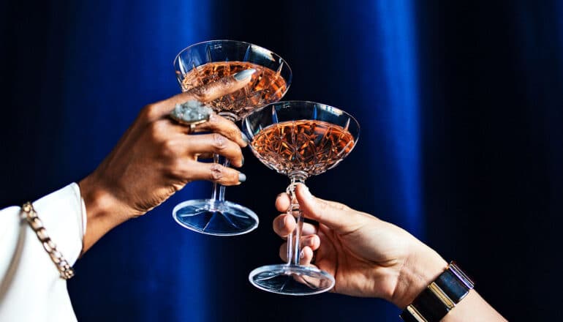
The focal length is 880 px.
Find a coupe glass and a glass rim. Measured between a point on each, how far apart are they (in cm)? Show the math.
Coupe glass: at (234, 110), depth ≈ 75.7 cm
Glass rim: at (233, 42), depth ≈ 74.0 cm
Difference across the image ≈ 5.7 cm
Depth difference = 75.7 - 74.0 = 1.7 cm
Distance = sqrt(difference across the image^2 + depth difference^2) = sqrt(5.7^2 + 1.7^2) = 5.9 cm
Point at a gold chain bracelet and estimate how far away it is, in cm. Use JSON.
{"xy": [47, 241], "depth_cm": 64.0}
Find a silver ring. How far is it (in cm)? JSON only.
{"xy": [191, 113], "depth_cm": 63.8}
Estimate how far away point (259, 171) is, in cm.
97.0
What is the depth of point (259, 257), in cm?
94.2
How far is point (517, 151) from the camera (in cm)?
92.5
